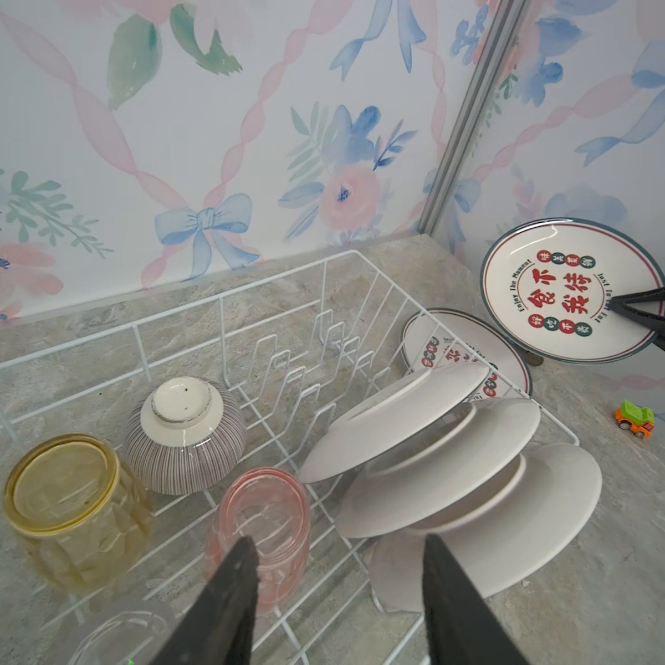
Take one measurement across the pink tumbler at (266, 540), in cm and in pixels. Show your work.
Physical span ≈ 6.9 cm
Edges: (214, 517), (307, 559)
Span in the image = sqrt((307 - 214)^2 + (559 - 517)^2) = 102 px
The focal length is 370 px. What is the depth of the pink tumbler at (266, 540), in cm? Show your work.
Depth = focal length * physical span / span in the image = 370 * 6.9 / 102 = 25.0 cm
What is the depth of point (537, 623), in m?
0.35
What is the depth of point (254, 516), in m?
0.25
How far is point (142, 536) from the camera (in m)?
0.29
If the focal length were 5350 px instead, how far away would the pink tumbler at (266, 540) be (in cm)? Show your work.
Depth = focal length * physical span / span in the image = 5350 * 6.9 / 102 = 361.9 cm
